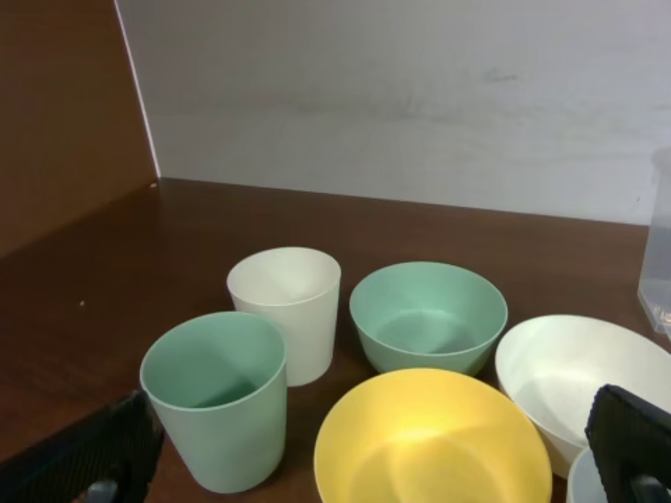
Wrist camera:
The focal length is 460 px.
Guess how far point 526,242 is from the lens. Estimated at 20.3 inches.
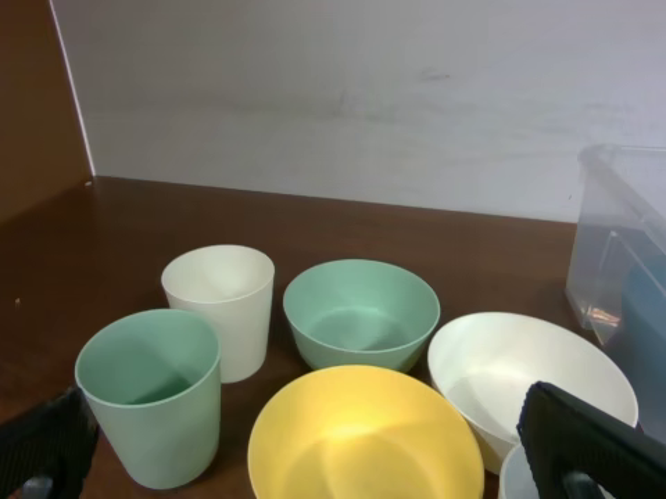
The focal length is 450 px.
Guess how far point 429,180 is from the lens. Estimated at 23.9 inches.
